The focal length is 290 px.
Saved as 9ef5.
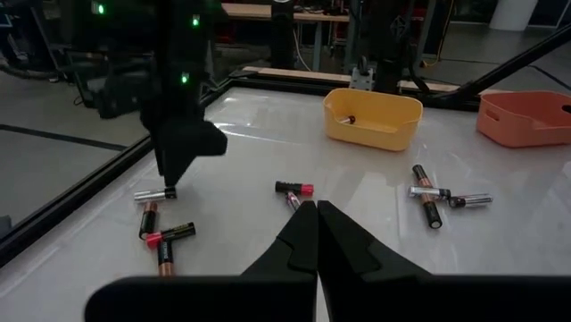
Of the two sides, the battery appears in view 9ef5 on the right.
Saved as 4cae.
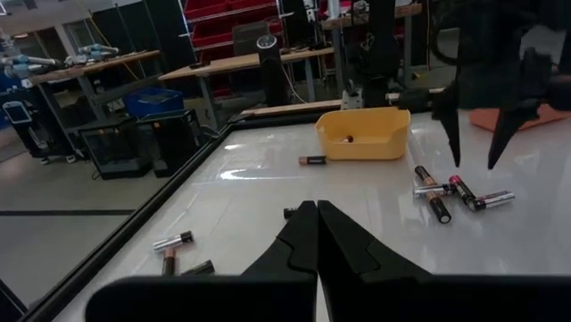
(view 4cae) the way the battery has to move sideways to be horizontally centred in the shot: left.
